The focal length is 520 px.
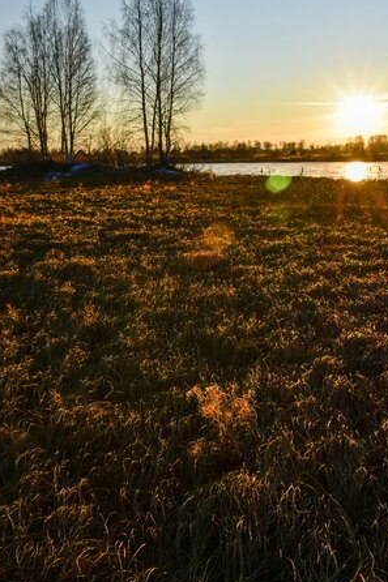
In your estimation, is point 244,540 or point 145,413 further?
point 145,413

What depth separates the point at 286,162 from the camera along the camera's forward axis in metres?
49.5

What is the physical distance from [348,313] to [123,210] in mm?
9944

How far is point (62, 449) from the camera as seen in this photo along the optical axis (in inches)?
122

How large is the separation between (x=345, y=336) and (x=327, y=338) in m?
0.16

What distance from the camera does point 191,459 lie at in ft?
9.71

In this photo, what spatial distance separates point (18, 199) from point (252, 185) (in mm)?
9997

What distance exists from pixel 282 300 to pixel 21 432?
362 centimetres

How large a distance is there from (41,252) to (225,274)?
3.35 metres

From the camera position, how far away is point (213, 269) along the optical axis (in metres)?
7.59

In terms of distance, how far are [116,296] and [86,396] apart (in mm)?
2523

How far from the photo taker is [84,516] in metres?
2.46

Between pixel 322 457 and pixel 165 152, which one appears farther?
pixel 165 152

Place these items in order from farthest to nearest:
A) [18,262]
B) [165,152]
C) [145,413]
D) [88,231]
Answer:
[165,152]
[88,231]
[18,262]
[145,413]

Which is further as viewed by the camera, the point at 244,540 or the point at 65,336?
the point at 65,336

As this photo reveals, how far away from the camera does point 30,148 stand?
38.0m

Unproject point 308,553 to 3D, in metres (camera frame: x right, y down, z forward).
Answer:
(0.50, 1.14, 2.31)

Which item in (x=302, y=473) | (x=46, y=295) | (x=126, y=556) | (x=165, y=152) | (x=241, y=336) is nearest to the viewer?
(x=126, y=556)

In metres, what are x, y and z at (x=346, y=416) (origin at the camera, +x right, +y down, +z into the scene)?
(0.98, 0.81, 3.43)

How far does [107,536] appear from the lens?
2382mm

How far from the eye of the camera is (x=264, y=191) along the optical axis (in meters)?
20.1

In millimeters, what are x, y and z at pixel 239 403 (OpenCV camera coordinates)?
(299, 739, 3467)

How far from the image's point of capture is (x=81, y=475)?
288cm
